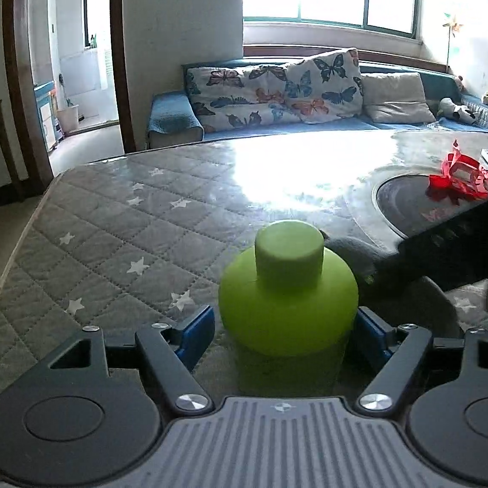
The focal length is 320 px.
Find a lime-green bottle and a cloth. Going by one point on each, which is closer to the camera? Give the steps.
Lime-green bottle: at (287, 301), depth ≈ 10.1 cm
Cloth: at (423, 301), depth ≈ 16.5 cm
Compare the depths: 10.1 < 16.5
Answer: lime-green bottle
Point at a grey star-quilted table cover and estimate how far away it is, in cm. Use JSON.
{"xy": [122, 242], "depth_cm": 28.3}
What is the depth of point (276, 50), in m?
1.921
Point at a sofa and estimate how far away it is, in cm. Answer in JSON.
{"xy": [283, 106], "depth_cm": 162.9}
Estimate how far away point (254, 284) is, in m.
0.105
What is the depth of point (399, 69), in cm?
195.8
